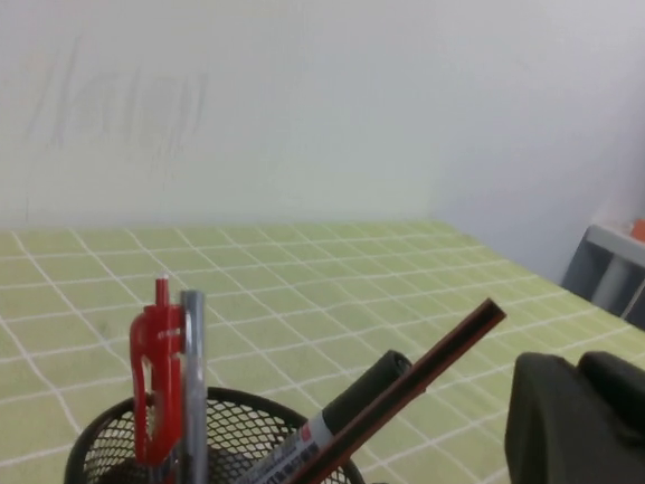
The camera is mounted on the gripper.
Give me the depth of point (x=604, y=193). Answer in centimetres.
121.1 cm
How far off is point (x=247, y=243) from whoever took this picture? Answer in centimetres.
64.4 cm
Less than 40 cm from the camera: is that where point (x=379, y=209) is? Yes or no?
No
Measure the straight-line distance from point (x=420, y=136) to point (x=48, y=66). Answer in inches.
17.6 in
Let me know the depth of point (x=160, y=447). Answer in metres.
0.217 m
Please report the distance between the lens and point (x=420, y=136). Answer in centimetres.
81.5 cm
